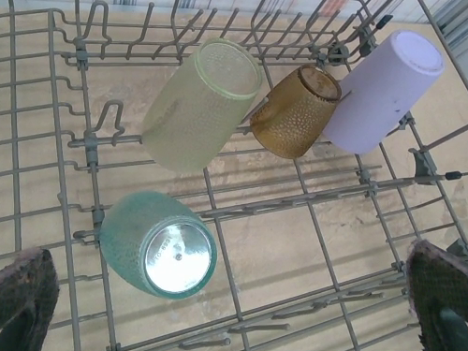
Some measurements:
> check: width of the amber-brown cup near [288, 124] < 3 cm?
no
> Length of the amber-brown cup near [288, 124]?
9.3 cm
